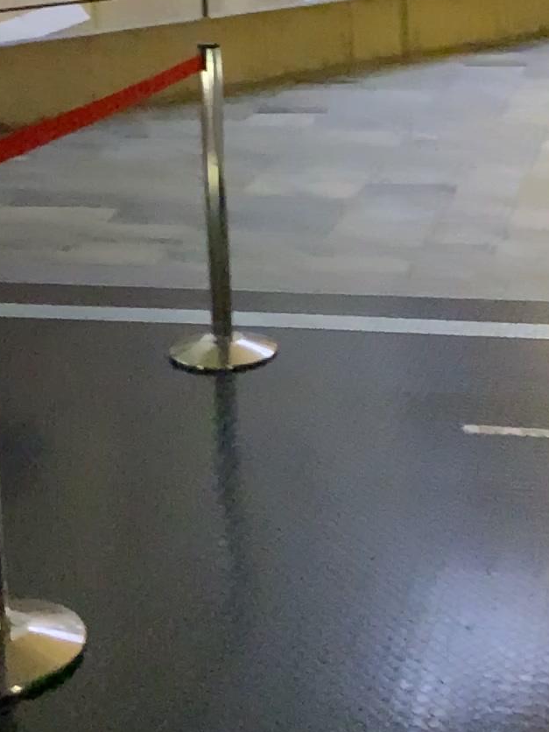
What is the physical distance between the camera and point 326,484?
140 inches

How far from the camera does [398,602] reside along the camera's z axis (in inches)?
117

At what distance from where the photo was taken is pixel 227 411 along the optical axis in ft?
13.4

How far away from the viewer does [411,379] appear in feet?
14.0

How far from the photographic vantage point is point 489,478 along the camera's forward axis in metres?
3.55

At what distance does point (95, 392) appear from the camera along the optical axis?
4308 mm

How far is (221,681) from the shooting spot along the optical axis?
9.01 feet

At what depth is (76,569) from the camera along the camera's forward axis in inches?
125

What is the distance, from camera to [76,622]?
296 centimetres
